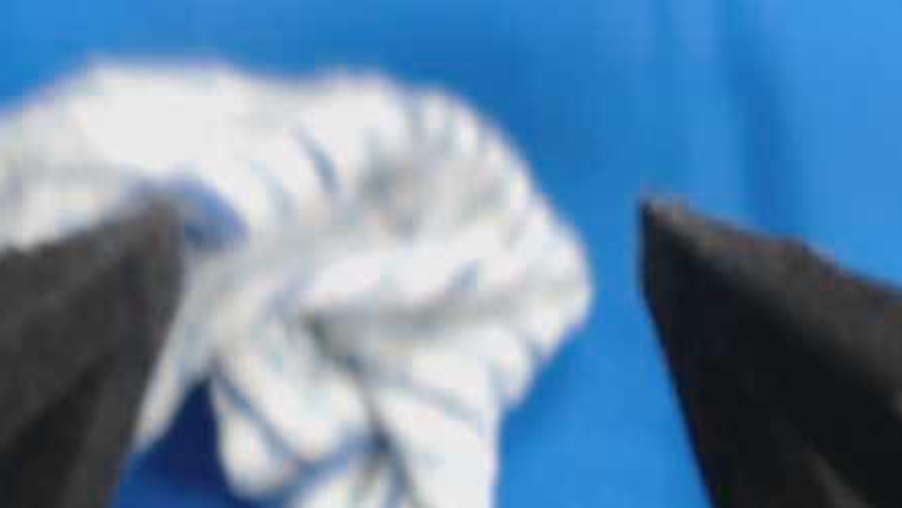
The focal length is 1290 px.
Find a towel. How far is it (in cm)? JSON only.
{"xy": [297, 313], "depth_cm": 28.5}
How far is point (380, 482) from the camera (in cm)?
29.5
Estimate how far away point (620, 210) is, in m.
0.364
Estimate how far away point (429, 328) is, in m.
0.303
